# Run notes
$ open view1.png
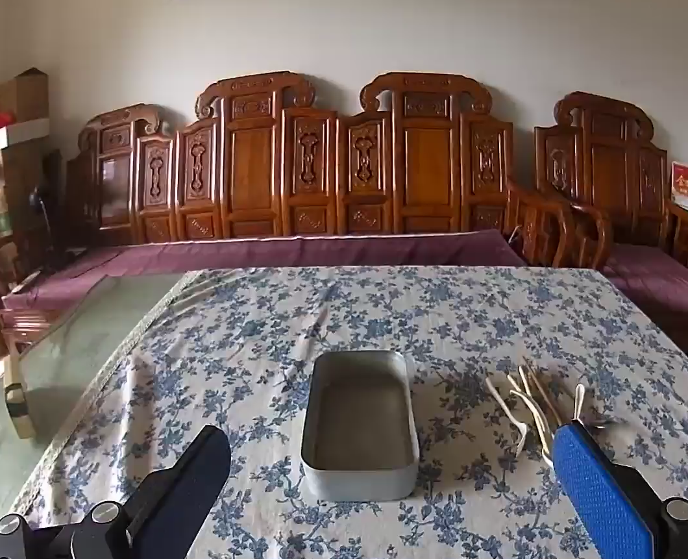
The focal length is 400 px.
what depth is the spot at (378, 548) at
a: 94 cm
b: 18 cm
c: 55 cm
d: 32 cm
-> d: 32 cm
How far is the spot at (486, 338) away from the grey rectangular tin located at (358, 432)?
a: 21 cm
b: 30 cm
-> b: 30 cm
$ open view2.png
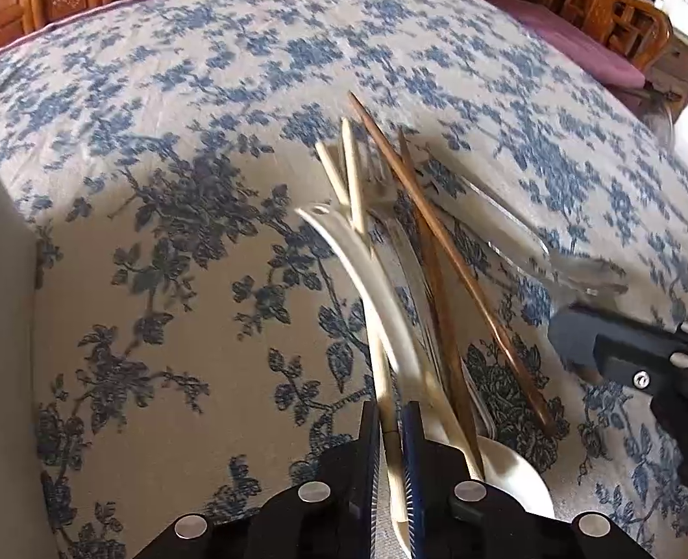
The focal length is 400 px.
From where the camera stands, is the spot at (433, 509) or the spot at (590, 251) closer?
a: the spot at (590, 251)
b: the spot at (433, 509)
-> b: the spot at (433, 509)
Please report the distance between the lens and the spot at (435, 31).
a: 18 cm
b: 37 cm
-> b: 37 cm
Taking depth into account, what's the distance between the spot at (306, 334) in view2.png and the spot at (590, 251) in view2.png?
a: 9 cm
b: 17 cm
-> b: 17 cm
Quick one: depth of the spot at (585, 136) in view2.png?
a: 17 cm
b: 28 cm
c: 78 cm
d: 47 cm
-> b: 28 cm
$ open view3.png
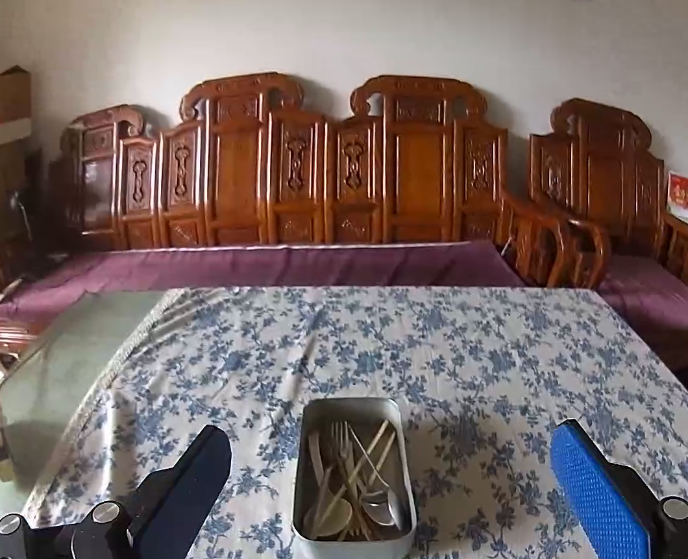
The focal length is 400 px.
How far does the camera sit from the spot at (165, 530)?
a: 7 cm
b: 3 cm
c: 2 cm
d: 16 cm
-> a: 7 cm
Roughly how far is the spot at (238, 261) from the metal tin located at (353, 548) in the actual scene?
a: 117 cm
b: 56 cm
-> a: 117 cm
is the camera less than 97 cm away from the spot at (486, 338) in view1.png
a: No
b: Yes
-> b: Yes
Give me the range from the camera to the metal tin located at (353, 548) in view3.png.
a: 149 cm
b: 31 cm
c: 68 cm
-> b: 31 cm
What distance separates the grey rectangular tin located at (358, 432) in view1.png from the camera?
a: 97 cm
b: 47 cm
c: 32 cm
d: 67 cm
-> b: 47 cm
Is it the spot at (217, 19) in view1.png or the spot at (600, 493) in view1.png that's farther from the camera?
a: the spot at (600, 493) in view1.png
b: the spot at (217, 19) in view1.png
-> b: the spot at (217, 19) in view1.png
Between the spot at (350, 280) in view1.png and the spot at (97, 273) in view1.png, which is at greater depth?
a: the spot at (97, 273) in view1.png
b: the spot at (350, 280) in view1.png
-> a: the spot at (97, 273) in view1.png
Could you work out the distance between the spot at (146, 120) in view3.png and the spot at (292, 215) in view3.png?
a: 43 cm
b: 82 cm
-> b: 82 cm
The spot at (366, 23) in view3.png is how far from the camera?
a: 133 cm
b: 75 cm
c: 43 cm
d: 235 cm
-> a: 133 cm
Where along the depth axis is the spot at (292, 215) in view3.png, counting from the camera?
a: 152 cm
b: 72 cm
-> a: 152 cm
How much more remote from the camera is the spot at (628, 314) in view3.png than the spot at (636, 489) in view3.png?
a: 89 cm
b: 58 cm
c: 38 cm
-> a: 89 cm
